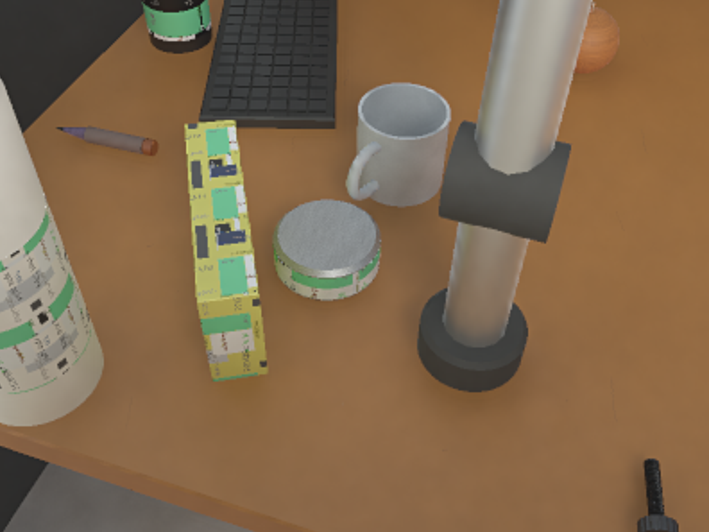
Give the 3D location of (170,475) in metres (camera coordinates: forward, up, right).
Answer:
(0.513, -0.136, -0.119)

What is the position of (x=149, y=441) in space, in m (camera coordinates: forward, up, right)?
(0.529, -0.117, -0.137)

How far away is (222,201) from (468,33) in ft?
1.466

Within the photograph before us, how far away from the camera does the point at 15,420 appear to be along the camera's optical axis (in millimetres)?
529

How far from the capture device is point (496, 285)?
492 millimetres

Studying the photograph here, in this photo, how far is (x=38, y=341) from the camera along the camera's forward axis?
482mm

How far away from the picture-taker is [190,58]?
830 mm

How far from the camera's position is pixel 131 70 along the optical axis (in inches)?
31.97

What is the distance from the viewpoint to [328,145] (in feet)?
2.419

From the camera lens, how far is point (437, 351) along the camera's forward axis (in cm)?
54.2

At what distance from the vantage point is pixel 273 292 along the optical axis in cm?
61.6
